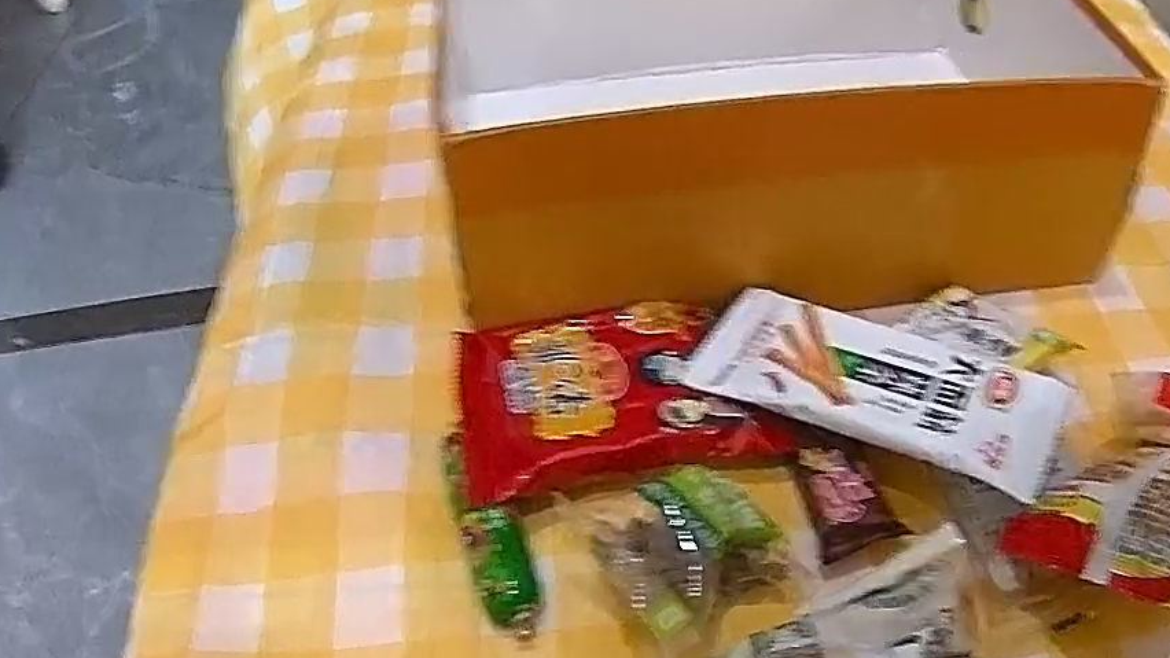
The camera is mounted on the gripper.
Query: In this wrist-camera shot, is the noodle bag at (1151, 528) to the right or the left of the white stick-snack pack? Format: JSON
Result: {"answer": "right"}
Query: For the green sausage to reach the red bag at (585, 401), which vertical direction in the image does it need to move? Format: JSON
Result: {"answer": "up"}
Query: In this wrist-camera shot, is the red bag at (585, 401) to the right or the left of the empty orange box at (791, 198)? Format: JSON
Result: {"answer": "left"}
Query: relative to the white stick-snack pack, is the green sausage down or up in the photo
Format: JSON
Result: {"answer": "down"}
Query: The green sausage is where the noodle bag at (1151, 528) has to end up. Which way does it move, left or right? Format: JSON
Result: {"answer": "left"}
